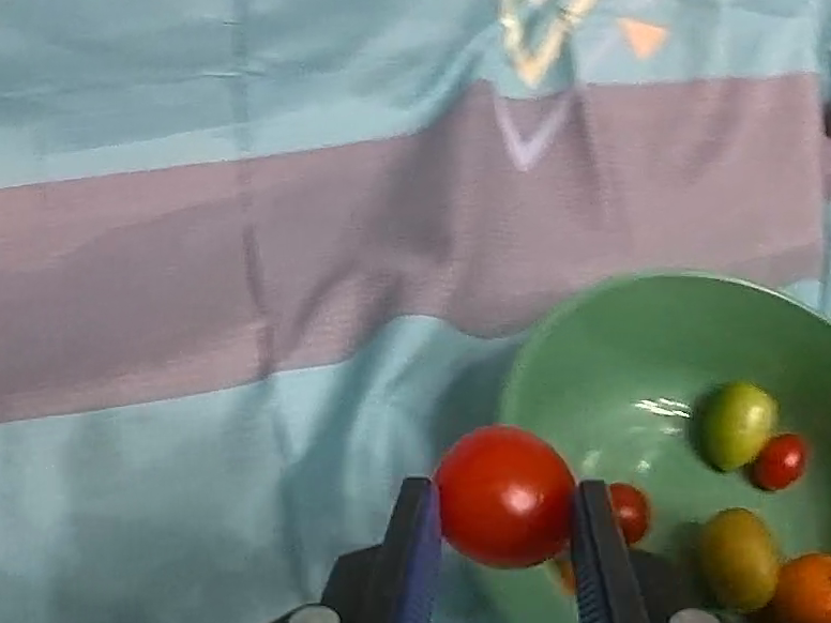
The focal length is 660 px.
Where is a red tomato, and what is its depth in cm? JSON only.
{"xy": [508, 494], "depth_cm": 11.8}
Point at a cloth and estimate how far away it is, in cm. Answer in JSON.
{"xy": [190, 65], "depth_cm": 32.2}
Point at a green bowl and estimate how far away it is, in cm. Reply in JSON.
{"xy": [597, 344], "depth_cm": 28.7}
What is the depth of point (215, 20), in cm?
31.4
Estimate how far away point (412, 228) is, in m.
0.335
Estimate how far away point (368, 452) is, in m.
0.251
